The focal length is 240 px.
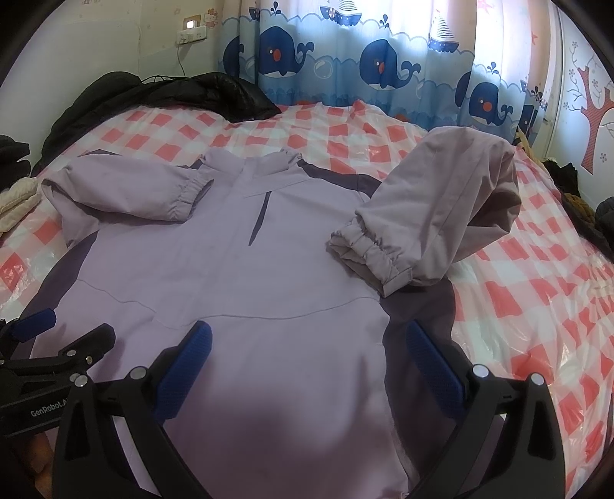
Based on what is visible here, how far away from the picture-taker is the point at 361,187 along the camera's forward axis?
1.253 ft

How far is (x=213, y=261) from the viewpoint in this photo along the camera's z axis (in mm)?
245

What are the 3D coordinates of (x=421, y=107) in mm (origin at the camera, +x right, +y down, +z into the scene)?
(492, -652, 784)

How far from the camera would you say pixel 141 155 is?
1.401 feet

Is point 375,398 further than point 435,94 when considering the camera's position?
No

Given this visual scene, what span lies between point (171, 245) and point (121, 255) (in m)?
0.075

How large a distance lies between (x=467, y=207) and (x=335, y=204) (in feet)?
0.664

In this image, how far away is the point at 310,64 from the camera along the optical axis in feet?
2.206

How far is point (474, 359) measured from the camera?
18.1cm

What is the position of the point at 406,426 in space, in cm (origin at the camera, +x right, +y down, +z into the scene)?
(7.2, 12.4, 13.0)

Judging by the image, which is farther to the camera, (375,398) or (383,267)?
(383,267)

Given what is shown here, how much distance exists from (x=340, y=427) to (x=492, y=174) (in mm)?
240

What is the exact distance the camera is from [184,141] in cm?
51.0

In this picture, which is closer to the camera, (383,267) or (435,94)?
(383,267)

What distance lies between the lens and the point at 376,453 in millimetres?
115

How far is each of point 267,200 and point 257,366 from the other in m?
0.260

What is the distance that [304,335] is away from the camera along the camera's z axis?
0.179 metres

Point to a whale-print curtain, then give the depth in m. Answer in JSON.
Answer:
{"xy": [364, 65], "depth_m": 0.669}
